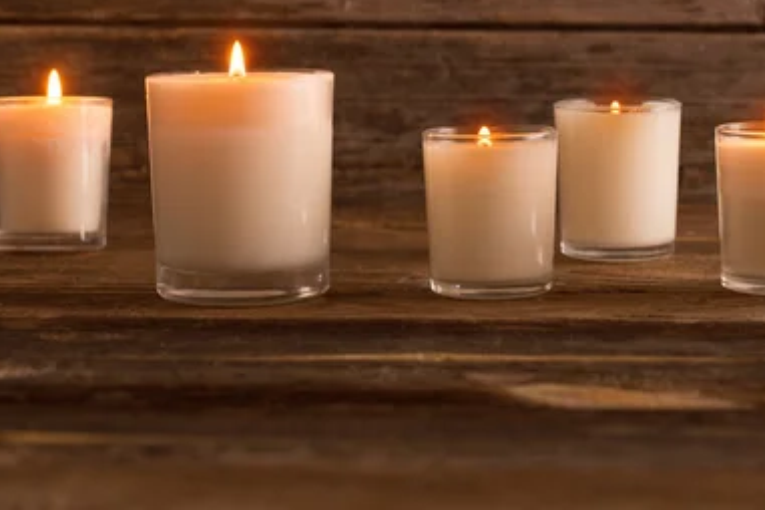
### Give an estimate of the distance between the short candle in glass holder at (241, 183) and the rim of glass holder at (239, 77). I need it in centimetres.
4.5 cm

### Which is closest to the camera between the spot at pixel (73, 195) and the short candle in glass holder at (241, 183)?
the short candle in glass holder at (241, 183)

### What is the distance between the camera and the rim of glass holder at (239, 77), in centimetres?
98.0 cm

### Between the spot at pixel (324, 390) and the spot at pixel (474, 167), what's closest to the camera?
the spot at pixel (324, 390)

